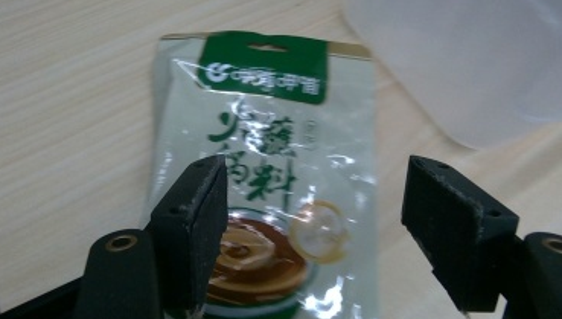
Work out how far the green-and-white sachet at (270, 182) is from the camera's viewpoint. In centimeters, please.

about 16cm

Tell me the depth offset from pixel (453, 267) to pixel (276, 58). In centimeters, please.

about 12cm

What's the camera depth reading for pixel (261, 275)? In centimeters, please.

about 14cm

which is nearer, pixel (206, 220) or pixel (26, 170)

pixel (206, 220)

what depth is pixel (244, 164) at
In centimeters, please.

about 17cm

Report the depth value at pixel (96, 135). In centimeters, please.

about 18cm

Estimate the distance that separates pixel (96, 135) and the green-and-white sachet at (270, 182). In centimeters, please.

about 10cm

